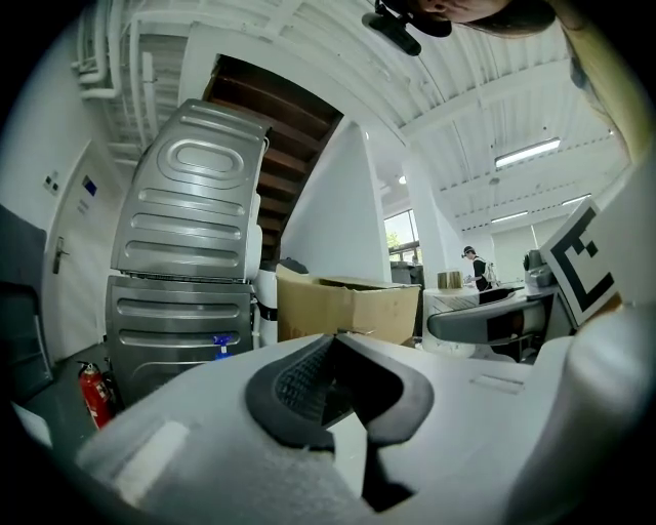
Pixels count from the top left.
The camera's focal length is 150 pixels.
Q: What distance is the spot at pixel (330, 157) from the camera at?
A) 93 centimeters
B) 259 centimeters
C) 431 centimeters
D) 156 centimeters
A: D
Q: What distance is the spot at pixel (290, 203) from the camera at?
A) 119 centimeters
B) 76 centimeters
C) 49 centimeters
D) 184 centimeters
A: D
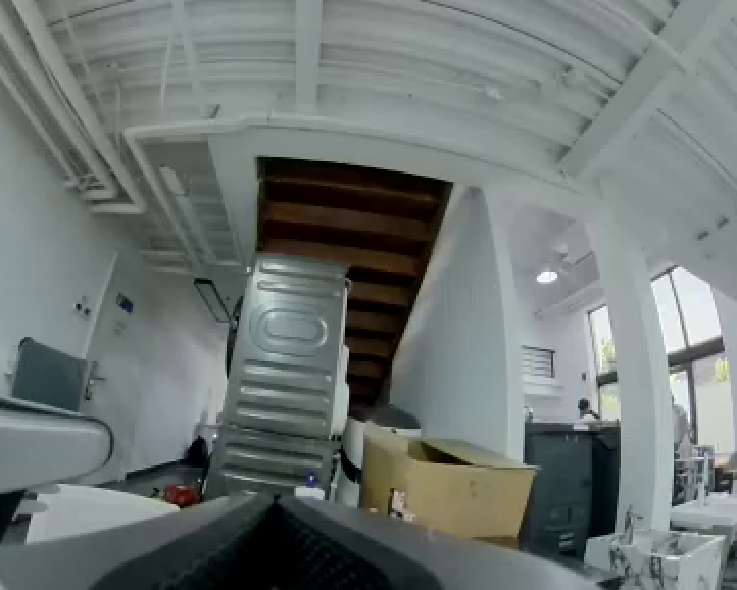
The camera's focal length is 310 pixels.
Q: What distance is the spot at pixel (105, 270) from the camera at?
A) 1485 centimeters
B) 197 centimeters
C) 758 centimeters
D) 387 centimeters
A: B
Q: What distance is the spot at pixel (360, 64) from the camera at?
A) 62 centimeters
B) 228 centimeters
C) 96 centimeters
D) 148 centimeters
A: D
